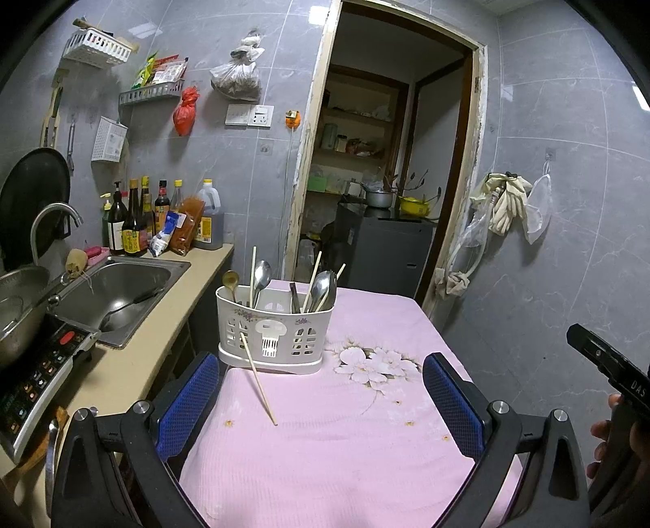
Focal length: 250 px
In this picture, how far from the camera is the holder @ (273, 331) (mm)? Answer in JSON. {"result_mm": 372}
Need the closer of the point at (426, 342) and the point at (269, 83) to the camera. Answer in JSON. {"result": "point at (426, 342)"}
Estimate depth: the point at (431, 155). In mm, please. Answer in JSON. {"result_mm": 1481}
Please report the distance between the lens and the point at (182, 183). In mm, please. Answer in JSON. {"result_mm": 809}
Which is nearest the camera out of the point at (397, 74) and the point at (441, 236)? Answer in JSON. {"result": "point at (441, 236)"}
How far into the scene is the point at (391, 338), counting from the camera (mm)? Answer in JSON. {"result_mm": 561}
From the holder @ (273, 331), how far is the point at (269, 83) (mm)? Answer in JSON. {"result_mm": 868}
